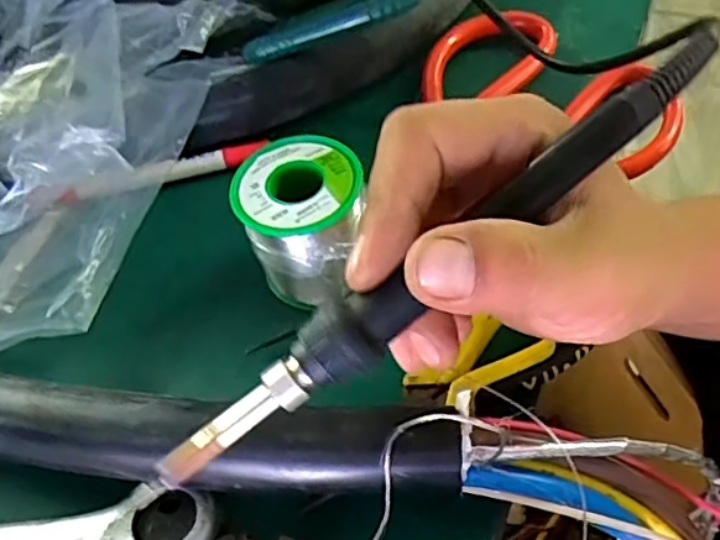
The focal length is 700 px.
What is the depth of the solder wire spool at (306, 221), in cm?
30.7
